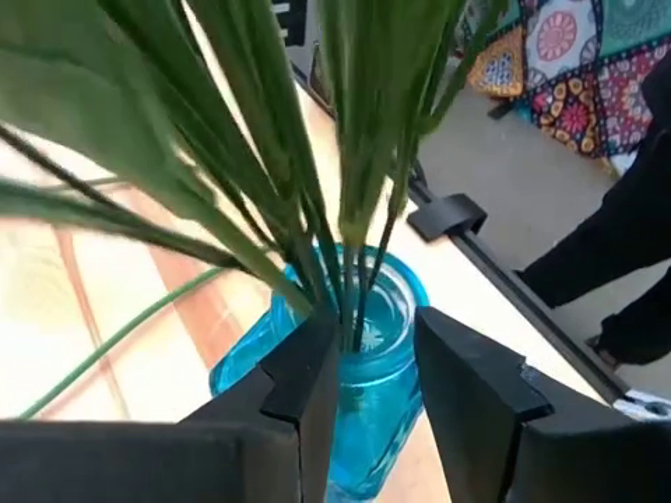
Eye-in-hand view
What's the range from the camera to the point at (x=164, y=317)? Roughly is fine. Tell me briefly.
26 centimeters from the camera.
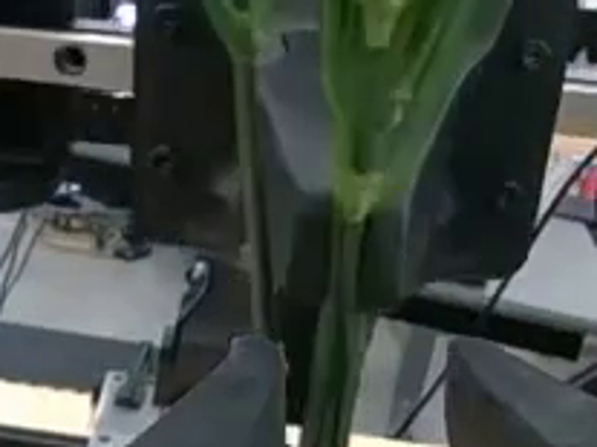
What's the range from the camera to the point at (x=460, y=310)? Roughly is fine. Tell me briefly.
113 centimeters from the camera.
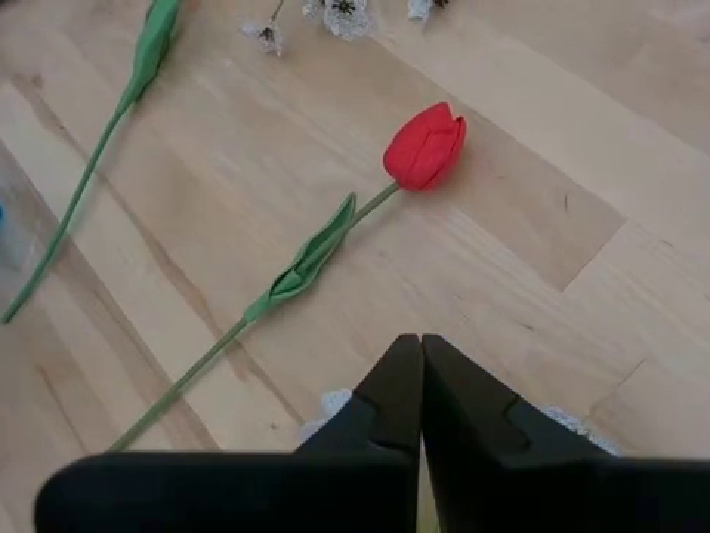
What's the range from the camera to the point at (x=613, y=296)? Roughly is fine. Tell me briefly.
22 centimeters from the camera.
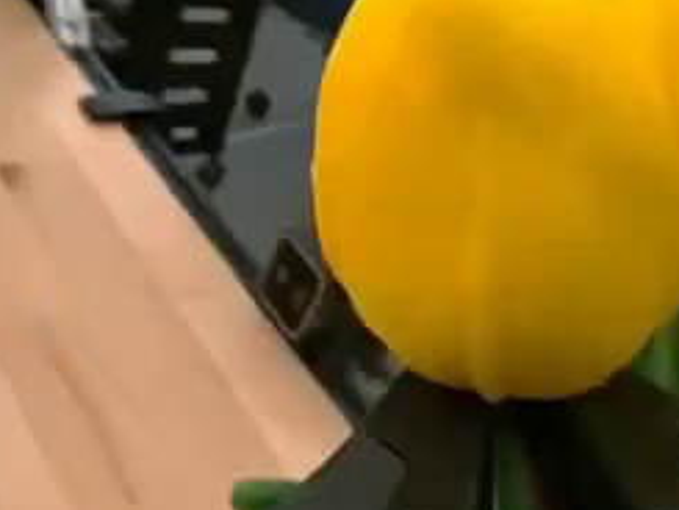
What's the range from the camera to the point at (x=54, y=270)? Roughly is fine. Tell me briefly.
48 centimeters from the camera.
